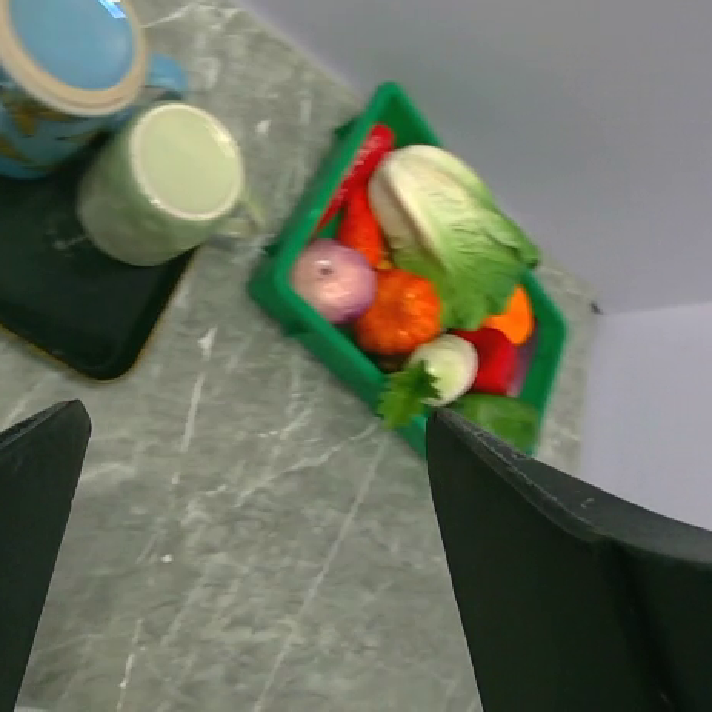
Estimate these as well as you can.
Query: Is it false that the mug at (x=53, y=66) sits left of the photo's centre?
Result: No
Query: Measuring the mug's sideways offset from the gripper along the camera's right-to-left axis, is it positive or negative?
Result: Positive
